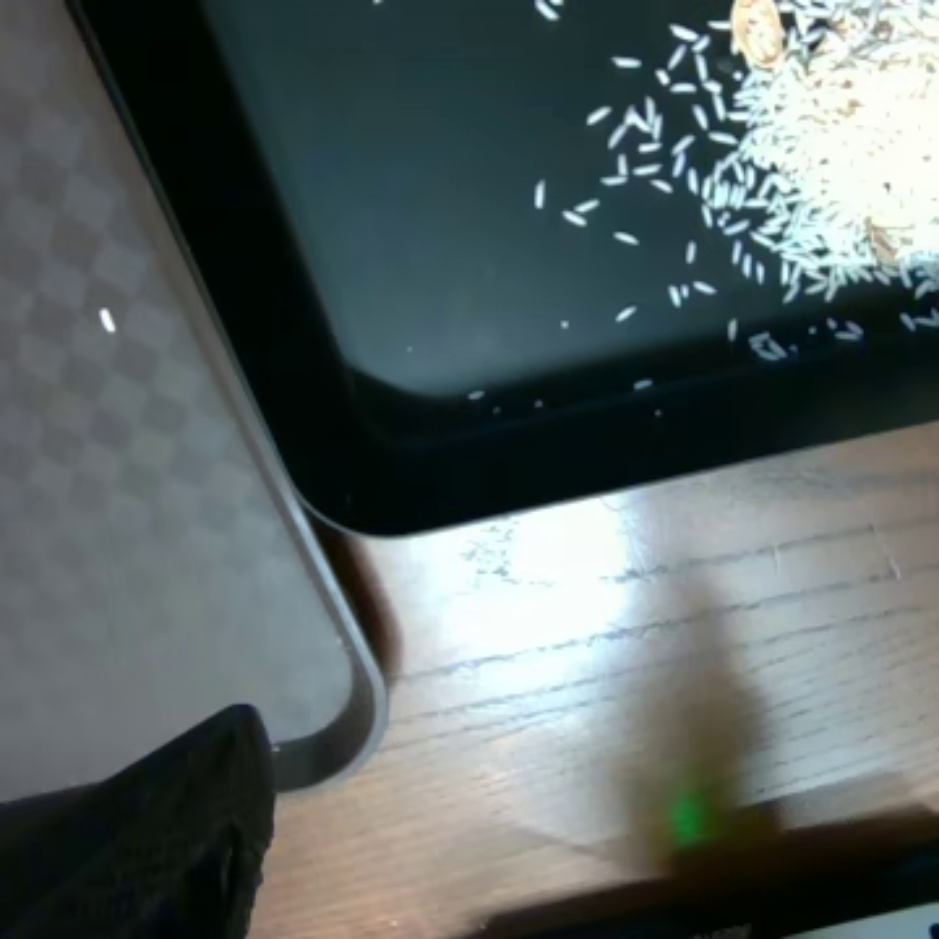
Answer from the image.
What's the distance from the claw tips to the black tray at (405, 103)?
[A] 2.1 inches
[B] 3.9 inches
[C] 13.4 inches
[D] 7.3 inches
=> [D] 7.3 inches
